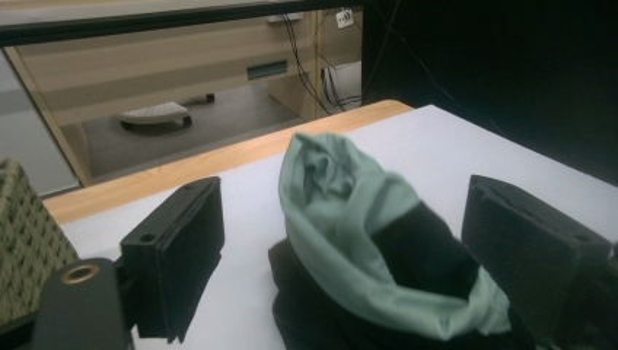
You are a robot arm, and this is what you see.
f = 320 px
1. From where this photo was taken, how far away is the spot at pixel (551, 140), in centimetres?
72.7 cm or so.
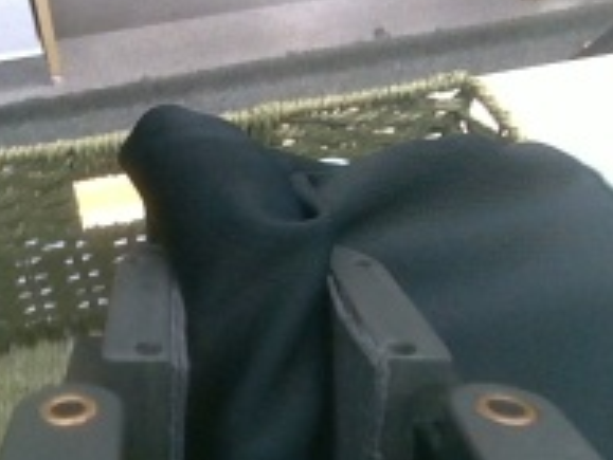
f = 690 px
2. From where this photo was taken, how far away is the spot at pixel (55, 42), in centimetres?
152.6 cm or so.
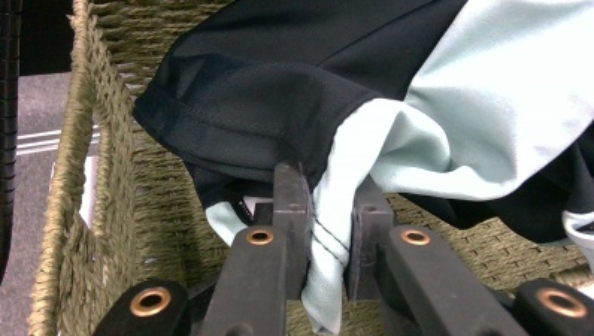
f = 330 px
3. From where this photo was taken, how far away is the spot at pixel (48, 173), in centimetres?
97.6 cm or so.
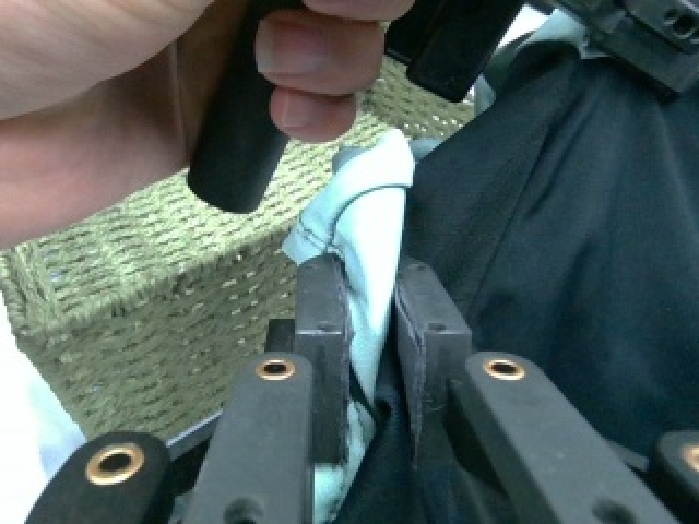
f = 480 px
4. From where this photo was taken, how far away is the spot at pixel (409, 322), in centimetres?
8.4 cm or so.
